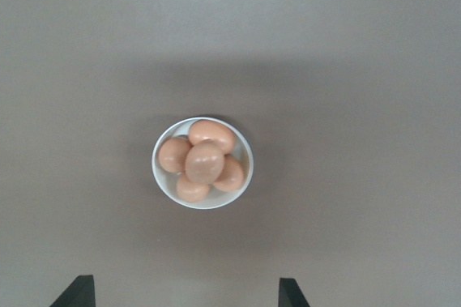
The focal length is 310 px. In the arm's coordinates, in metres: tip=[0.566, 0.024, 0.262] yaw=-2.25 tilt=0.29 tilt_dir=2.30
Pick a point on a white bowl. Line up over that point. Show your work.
White bowl: pixel (216, 199)
Going straight down, the gripper lands at: (207, 150)
Error right in the picture ≈ 0.010 m
Error up in the picture ≈ -0.074 m
Picture right, in the arm's axes = (cos(yaw), sin(yaw)) = (cos(-2.25), sin(-2.25)) = (-0.628, -0.778)
Picture up, in the arm's axes = (-sin(yaw), cos(yaw)) = (0.778, -0.628)
Move = error right × picture right + error up × picture up = 0.010 × (-0.628, -0.778) + (-0.074) × (0.778, -0.628) = (-0.064, 0.039) m
Target = tip + move = (0.566, 0.024) + (-0.064, 0.039) = (0.502, 0.063) m
Distance to move = √((-0.064)² + 0.039²) = 0.075 m
Lined up to begin with (within 0.02 m)? 0.075 ≥ 0.02, so no
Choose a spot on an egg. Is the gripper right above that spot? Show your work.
Egg: pixel (205, 129)
Going straight down, the gripper lands at: (207, 150)
Error right in the picture ≈ -0.003 m
Error up in the picture ≈ 0.021 m
Picture right, in the arm's axes = (cos(yaw), sin(yaw)) = (cos(-2.25), sin(-2.25)) = (-0.628, -0.778)
Picture up, in the arm's axes = (-sin(yaw), cos(yaw)) = (0.778, -0.628)
Move = error right × picture right + error up × picture up = -0.003 × (-0.628, -0.778) + 0.021 × (0.778, -0.628) = (0.018, -0.011) m
Target = tip + move = (0.566, 0.024) + (0.018, -0.011) = (0.584, 0.013) m
Distance to move = √(0.018² + (-0.011)²) = 0.021 m
Lined up (within 0.02 m)? 0.021 ≥ 0.02, so no
